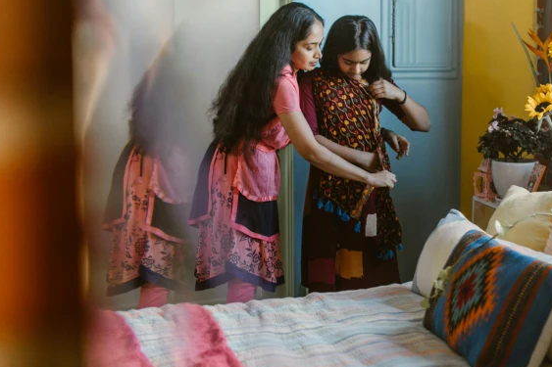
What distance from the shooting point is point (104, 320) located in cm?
30

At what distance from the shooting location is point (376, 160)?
2.26m

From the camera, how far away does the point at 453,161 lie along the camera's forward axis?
2585 mm

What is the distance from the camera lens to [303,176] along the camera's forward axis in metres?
2.38

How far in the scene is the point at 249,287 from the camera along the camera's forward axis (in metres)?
1.91

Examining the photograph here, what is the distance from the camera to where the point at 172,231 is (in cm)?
63

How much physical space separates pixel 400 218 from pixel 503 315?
133 cm

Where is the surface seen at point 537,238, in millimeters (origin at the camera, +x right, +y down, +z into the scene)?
(587, 123, 1550)

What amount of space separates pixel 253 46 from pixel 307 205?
0.98 m

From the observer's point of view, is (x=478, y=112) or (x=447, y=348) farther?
(x=478, y=112)

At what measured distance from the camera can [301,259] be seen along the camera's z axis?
226cm

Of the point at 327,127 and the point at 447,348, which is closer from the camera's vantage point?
the point at 447,348

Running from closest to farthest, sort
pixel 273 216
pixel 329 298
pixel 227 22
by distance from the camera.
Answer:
pixel 227 22
pixel 329 298
pixel 273 216

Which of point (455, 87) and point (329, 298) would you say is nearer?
point (329, 298)

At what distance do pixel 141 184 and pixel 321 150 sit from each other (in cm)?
164

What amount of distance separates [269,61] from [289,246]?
2.30 ft

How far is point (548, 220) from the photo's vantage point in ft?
5.15

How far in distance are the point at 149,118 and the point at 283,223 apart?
5.15 feet

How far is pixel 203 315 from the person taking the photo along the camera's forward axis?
4.73ft

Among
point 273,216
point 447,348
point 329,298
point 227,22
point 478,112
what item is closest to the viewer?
point 227,22

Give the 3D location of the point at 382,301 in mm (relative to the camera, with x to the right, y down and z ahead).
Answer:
(244, 271, 1592)

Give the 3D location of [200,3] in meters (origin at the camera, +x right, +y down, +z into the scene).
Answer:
(-0.06, -0.14, 0.56)

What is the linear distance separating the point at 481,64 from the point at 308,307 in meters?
1.38
